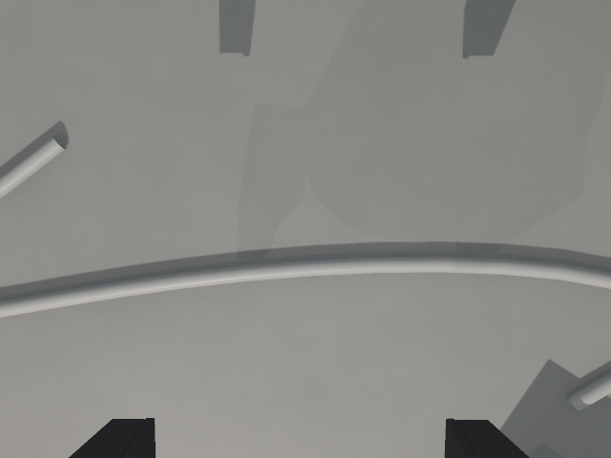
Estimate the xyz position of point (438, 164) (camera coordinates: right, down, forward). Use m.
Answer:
(0.050, -0.024, 0.208)

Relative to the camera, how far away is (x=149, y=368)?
0.704 ft

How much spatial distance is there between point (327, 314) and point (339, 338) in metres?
0.010

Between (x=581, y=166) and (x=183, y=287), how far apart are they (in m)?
0.157

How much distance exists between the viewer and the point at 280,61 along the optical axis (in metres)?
0.205

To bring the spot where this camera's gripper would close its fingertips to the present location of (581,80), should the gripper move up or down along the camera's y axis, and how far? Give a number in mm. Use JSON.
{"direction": "up", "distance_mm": 105}

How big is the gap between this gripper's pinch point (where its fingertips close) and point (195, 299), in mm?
99

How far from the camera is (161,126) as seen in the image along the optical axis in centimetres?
20.7

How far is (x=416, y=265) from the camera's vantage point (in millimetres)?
205

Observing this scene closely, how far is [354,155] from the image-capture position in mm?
208

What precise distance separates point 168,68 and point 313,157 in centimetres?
6.3

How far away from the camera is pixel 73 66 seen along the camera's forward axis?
8.06 inches

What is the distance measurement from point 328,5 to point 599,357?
170 millimetres

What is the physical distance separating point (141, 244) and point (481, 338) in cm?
13.6

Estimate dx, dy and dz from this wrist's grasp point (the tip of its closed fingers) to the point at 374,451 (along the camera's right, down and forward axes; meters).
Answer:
(0.028, 0.038, 0.093)

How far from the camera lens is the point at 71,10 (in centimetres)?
20.3

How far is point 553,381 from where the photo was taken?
21.6 centimetres

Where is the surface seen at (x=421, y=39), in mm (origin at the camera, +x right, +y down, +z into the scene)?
(43, -70, 204)

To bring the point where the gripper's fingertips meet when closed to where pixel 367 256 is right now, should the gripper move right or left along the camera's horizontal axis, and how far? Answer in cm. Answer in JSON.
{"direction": "right", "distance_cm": 2.5}

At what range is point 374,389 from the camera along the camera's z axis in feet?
0.707

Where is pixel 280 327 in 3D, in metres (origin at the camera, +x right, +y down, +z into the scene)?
(-0.010, 0.038, 0.213)

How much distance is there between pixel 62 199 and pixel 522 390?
192mm
